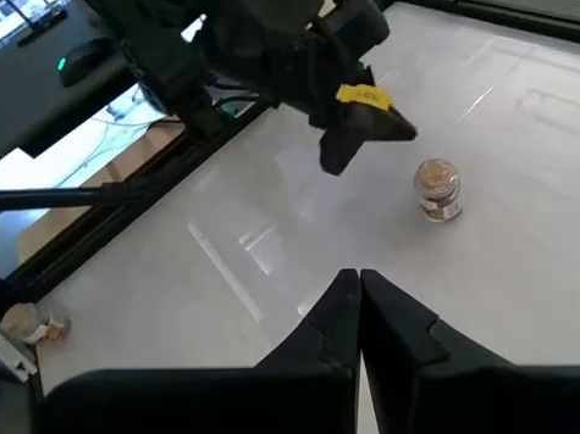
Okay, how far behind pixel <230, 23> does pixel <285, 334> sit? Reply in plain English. By about 4.7 inches.
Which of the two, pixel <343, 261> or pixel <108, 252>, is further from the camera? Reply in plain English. Pixel <108, 252> sits farther back.
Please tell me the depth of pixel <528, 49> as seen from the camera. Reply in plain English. Maybe 18.3 inches.
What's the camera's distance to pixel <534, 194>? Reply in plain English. About 14.1 inches from the camera.
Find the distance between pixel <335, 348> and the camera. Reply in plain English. Estimated at 2.5 inches.
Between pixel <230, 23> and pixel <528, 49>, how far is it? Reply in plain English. Around 15.5 inches, point to point.
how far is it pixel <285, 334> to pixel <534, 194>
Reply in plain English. My estimate is 10.8 inches.
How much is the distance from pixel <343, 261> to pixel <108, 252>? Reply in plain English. Roughly 14.3 inches.
